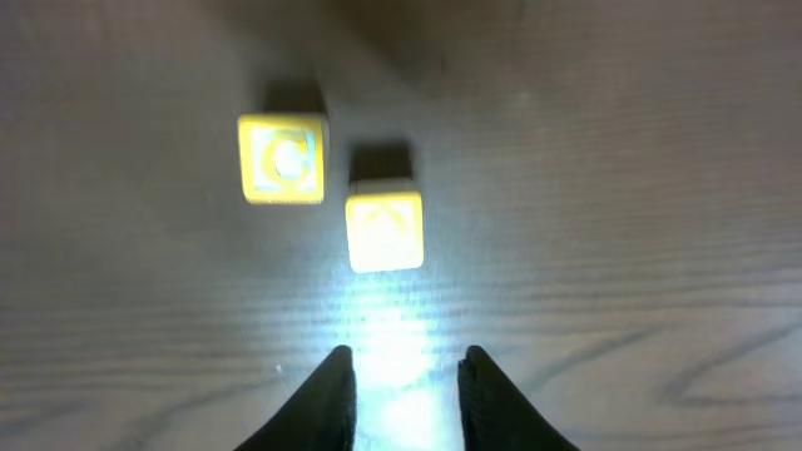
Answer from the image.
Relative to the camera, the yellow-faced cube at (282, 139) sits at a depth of 14.7 cm.
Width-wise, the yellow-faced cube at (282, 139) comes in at 3.0 cm.
